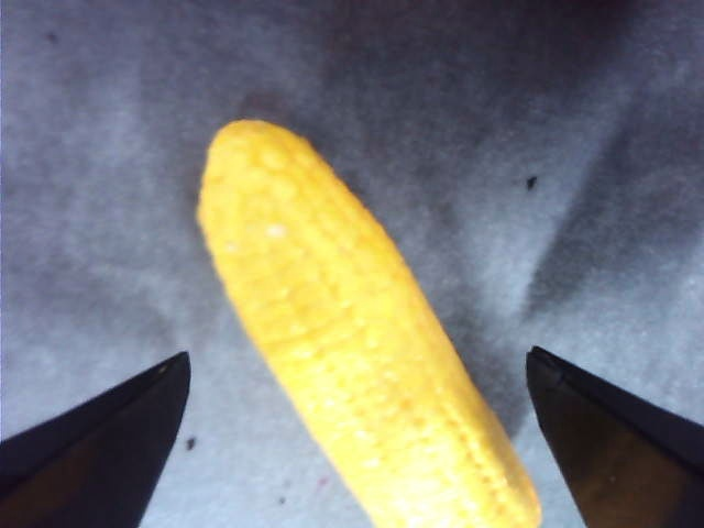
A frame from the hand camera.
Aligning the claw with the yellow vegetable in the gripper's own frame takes 5 mm left and 27 mm up.
